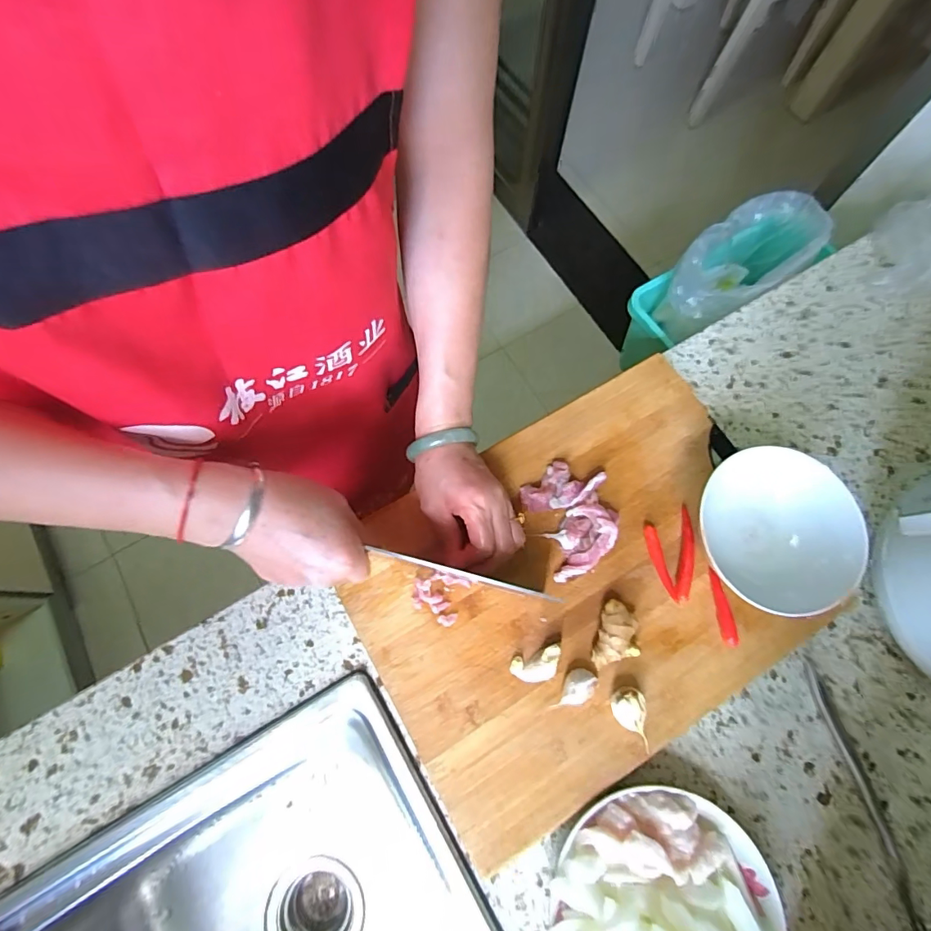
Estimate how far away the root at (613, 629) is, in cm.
39.5
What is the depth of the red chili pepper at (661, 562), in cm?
42.0
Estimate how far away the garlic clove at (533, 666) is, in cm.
38.9
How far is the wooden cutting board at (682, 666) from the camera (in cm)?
41.2
